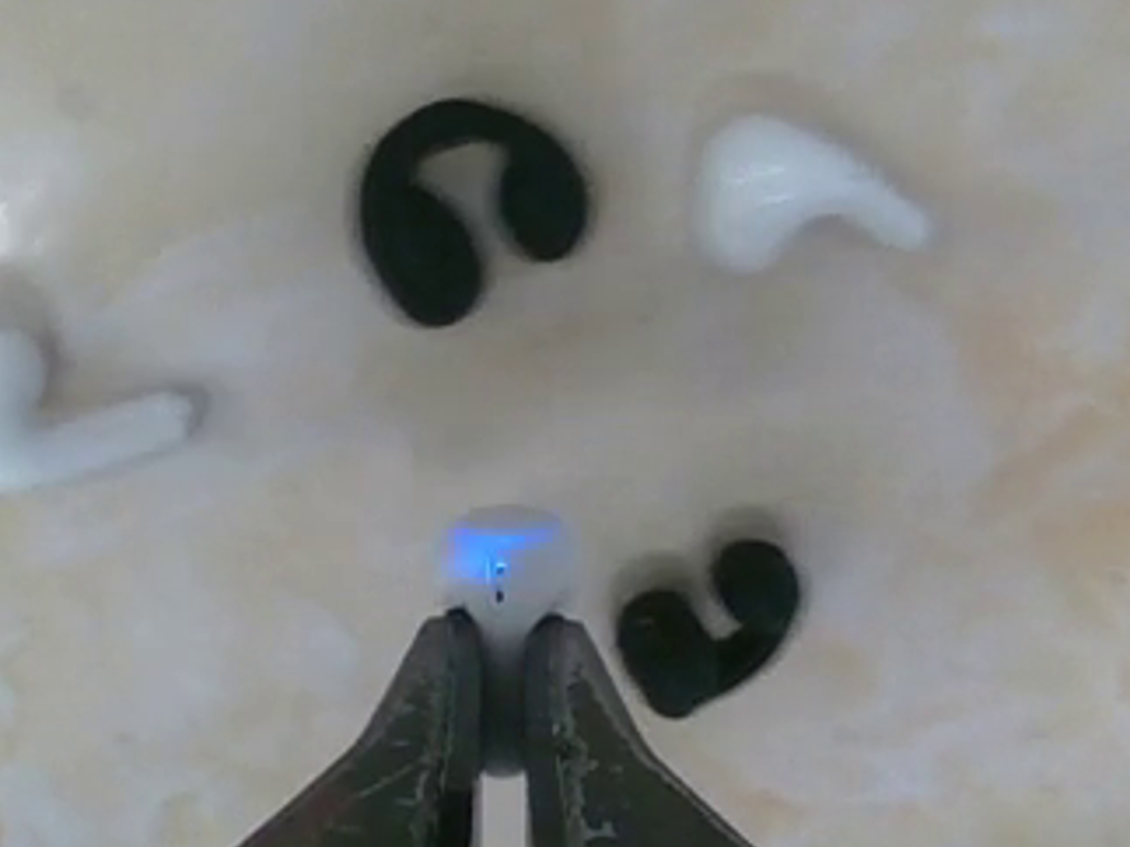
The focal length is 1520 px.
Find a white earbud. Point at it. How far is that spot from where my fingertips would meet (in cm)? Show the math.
Where the fingertips would meet: pixel (513, 643), depth: about 14.9 cm
White earbud: pixel (785, 180), depth: about 16.9 cm
Ahead = object depth - fingertip depth = 16.9 - 14.9 = 2.0 cm
Right of the fingertips: about 3.0 cm
Down from the fingertips: about -4.9 cm
Total distance = sqrt(ahead^2 + right^2 + down^2) = sqrt(2.0^2 + 3.0^2 + (-4.9)^2) = 6.1 cm
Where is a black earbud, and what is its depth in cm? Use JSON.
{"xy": [425, 257], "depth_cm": 16.7}
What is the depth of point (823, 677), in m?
0.218
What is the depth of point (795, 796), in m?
0.228
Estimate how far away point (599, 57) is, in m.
0.169
